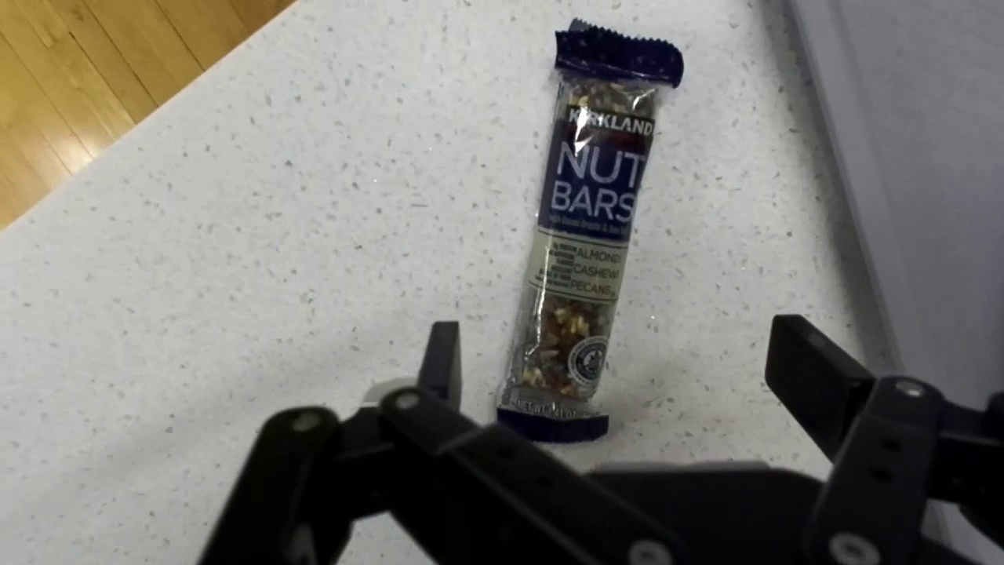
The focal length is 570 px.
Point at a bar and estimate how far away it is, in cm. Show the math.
Location: (583, 235)
Opposite edges: (556, 442), (622, 35)
Span in the image = √((622 − 556)² + (442 − 35)²) = 412 px
True span ≈ 15.8 cm
Depth = focal length × true span ÷ span in the image = 570 × 15.8 ÷ 412 = 21.9 cm
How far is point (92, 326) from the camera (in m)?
0.251
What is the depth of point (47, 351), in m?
0.254
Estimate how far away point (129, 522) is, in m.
0.268
